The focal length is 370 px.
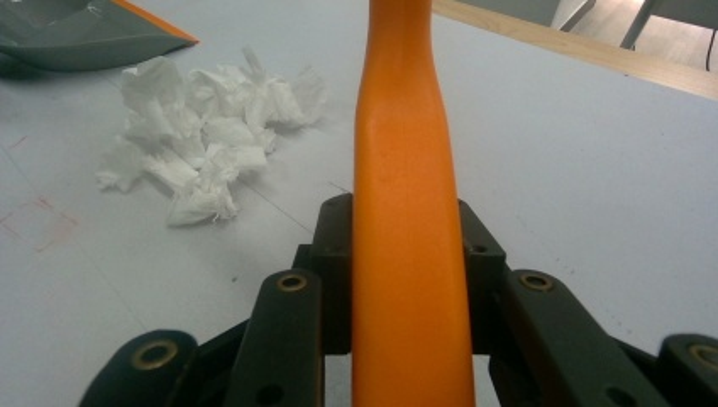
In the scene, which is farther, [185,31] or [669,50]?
[669,50]

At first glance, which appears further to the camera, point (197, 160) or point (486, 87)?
point (486, 87)

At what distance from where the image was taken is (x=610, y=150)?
0.26 m

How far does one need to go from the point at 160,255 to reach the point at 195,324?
0.05 metres

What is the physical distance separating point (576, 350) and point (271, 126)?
10.03 inches

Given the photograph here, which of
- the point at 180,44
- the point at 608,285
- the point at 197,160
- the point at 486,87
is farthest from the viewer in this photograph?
the point at 180,44

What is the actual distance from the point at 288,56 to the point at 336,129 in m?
0.12

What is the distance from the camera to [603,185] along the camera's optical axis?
23.3cm

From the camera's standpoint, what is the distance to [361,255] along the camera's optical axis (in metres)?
0.08

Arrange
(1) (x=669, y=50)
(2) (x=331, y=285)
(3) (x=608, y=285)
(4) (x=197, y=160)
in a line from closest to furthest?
(2) (x=331, y=285), (3) (x=608, y=285), (4) (x=197, y=160), (1) (x=669, y=50)

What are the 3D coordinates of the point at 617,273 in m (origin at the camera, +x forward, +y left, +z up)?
(0.191, -0.135, -0.037)

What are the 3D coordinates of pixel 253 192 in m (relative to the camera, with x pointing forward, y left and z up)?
(0.233, 0.066, 0.007)

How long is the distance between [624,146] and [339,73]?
0.23 m

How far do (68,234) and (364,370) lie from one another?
0.22m

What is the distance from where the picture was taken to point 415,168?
0.269 ft

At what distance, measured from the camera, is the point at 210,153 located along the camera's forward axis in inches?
9.29

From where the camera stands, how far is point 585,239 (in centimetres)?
20.6

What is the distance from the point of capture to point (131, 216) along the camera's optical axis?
22.0 cm

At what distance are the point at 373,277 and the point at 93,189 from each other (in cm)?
23.9

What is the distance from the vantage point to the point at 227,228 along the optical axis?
214 mm

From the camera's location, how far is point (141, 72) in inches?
8.66

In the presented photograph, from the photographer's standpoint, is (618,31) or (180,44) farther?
(618,31)

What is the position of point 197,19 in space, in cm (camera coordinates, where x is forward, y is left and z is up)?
(40.0, 17.6, 20.1)
